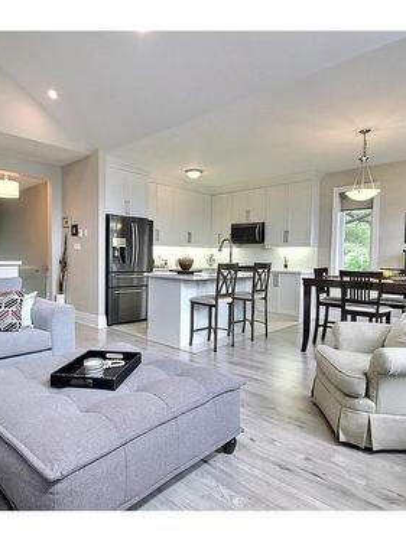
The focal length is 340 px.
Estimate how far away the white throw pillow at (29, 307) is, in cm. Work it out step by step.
Opposite edges: (30, 292), (25, 327)
Physical size: about 31.3 cm
Apparent size = sqrt((30 - 25)^2 + (327 - 292)^2) = 35 px
Distance = focal length * physical size / apparent size = 340 * 31.3 / 35 = 304.1 cm
